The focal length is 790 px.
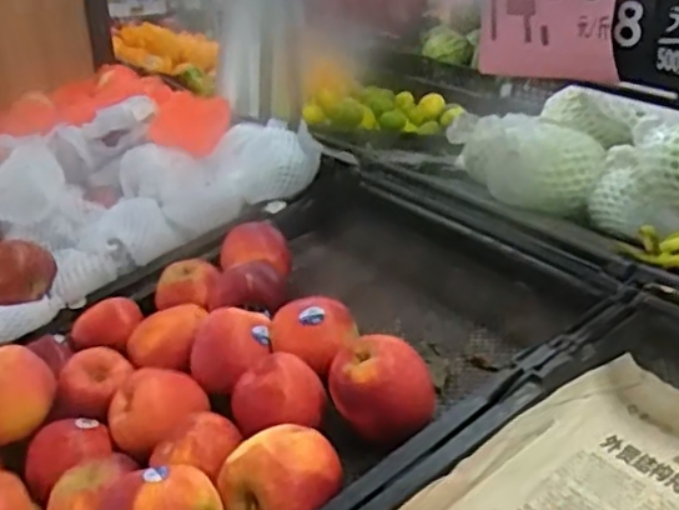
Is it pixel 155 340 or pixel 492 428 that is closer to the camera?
pixel 492 428

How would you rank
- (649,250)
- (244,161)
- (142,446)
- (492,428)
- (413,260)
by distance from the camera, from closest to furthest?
1. (492,428)
2. (142,446)
3. (649,250)
4. (413,260)
5. (244,161)

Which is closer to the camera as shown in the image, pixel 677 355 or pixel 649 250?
pixel 677 355

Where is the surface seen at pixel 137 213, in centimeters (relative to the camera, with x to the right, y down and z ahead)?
(-22.0, -4.7, 85.6)

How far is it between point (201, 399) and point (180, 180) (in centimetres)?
32.4

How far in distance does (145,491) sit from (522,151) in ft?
1.589

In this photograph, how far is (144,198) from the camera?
0.865 m

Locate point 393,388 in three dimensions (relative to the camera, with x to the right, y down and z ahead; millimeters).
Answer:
(38, 93, 567)

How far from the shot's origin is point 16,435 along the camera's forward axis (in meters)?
0.645

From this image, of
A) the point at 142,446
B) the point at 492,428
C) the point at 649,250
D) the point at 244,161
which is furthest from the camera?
the point at 244,161

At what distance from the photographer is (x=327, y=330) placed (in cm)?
64.6

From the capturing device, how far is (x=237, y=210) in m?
0.876

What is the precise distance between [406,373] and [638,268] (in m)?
0.225

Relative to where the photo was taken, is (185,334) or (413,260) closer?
(185,334)

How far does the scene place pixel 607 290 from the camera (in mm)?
644

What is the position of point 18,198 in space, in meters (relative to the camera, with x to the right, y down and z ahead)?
(-0.357, -0.064, 0.869)

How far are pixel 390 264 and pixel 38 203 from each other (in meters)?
0.398

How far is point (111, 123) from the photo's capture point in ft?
3.249

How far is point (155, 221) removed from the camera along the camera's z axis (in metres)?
0.862

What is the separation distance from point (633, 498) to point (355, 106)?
98.5cm

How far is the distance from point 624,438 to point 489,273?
0.219 m

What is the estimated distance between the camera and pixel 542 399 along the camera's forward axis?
561 millimetres

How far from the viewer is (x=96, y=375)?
0.675 metres
